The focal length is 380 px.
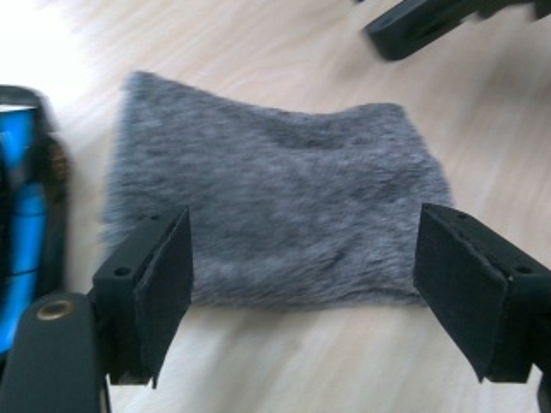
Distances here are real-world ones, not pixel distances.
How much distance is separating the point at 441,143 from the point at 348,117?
0.057 meters

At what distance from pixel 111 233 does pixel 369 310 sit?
0.110 meters

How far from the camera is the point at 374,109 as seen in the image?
0.202 metres

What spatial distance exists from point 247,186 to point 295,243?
0.107 feet

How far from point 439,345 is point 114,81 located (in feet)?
0.706

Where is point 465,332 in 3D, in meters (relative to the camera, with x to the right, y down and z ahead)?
(0.041, 0.028, 0.082)

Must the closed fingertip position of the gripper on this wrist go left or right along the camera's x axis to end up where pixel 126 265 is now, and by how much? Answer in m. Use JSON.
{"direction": "left", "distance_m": 0.037}

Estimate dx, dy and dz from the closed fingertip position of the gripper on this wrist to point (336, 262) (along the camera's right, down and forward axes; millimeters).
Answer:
(19, 17, 51)

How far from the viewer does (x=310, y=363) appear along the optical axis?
14.7cm

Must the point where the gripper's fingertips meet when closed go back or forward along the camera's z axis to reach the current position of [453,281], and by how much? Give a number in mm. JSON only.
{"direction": "back", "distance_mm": 28}

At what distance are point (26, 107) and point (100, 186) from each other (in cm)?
4.7

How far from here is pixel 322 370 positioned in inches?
5.76

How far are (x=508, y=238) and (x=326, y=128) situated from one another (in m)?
0.104

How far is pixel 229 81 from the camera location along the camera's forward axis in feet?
0.723

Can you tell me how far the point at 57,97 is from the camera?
0.672 ft

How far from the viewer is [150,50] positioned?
0.229 m

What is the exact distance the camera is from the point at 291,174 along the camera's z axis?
171mm

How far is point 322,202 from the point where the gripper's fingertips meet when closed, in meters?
0.060

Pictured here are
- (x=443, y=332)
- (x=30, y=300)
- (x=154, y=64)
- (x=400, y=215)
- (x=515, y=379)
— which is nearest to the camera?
(x=515, y=379)

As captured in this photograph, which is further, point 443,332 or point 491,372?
point 443,332

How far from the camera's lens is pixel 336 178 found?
176 mm

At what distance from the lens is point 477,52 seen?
25.2 centimetres

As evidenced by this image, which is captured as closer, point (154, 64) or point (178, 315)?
point (178, 315)

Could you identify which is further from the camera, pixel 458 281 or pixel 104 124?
pixel 104 124

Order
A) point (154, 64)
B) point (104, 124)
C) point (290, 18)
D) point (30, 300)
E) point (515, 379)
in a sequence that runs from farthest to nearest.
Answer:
point (290, 18)
point (154, 64)
point (104, 124)
point (30, 300)
point (515, 379)

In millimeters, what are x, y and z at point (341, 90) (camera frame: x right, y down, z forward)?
(39, -69, 224)

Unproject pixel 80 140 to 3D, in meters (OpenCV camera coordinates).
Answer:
(-0.102, -0.035, 0.192)
